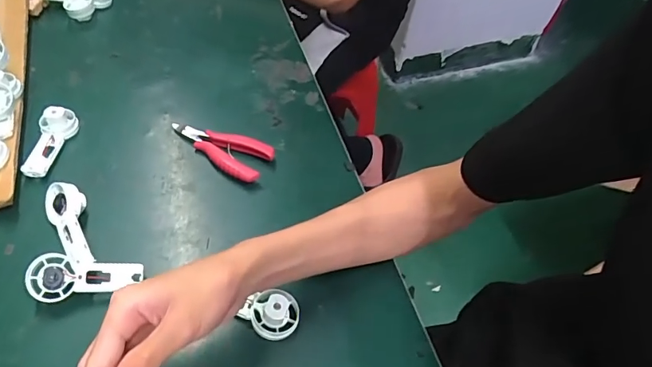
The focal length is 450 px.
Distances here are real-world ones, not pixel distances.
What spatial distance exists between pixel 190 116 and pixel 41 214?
19.1cm

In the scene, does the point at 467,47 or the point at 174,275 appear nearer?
the point at 174,275

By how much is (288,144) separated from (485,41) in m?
1.321

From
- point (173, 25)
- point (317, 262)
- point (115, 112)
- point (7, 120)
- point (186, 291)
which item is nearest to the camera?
point (186, 291)

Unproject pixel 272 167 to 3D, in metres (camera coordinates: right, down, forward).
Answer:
(-0.059, -0.017, 0.476)

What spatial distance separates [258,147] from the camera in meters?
0.474

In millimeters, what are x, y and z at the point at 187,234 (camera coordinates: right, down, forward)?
(-134, 49, 414)

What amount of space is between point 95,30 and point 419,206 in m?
0.492

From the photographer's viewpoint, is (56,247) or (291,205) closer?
(56,247)

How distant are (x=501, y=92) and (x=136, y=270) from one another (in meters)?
1.583

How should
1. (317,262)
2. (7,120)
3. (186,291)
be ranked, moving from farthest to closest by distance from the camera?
(7,120)
(317,262)
(186,291)

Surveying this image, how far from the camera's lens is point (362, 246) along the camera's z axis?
14.81 inches

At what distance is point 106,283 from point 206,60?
1.118 ft

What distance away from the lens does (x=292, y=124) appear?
0.518 meters

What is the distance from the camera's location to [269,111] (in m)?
0.526

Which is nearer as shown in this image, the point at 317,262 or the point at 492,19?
the point at 317,262

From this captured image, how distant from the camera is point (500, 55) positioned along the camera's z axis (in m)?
1.665

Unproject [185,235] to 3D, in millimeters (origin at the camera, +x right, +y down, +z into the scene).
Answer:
(-136, 50, 412)

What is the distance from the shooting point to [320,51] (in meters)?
0.889

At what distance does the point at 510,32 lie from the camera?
64.25 inches

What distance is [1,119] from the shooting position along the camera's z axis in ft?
1.415

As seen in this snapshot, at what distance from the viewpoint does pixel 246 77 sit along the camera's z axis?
0.558m

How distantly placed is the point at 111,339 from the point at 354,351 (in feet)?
0.655
